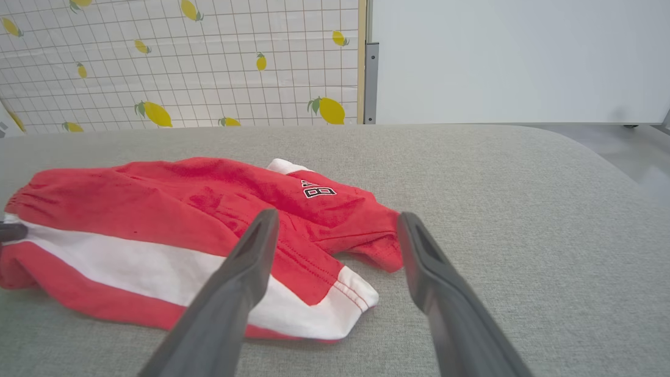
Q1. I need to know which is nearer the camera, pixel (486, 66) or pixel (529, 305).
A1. Pixel (529, 305).

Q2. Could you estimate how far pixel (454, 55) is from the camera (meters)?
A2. Approx. 0.969 metres.

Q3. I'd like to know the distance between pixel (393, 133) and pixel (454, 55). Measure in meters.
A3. Approx. 0.693 metres.

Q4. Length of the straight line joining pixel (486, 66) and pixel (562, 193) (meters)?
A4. Approx. 0.822 metres.

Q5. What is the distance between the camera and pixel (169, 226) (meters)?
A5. Approx. 0.228 metres.

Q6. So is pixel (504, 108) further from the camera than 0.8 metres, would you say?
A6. Yep.

